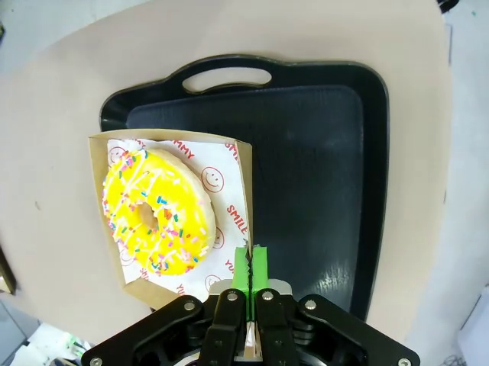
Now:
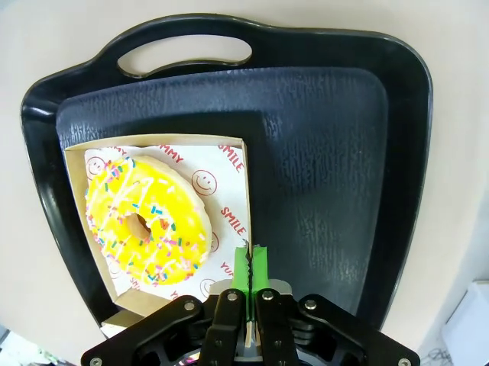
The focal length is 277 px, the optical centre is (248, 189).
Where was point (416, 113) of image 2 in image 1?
[381, 113]
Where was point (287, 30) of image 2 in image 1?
[293, 64]
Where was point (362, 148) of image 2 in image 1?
[348, 140]
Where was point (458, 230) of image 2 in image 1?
[432, 204]
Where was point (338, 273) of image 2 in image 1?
[337, 237]
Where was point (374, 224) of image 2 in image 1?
[361, 196]
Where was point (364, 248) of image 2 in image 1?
[356, 216]
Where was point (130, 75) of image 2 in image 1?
[190, 92]
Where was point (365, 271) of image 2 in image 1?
[359, 235]
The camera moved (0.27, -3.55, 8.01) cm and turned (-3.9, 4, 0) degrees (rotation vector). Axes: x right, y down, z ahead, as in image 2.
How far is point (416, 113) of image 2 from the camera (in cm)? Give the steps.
In image 1: (381, 113)
Lens distortion: too large to triangulate
Depth: about 13.4 cm
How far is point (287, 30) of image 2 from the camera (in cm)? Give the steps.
In image 1: (293, 64)
Lens distortion: too large to triangulate
Depth: about 12.4 cm
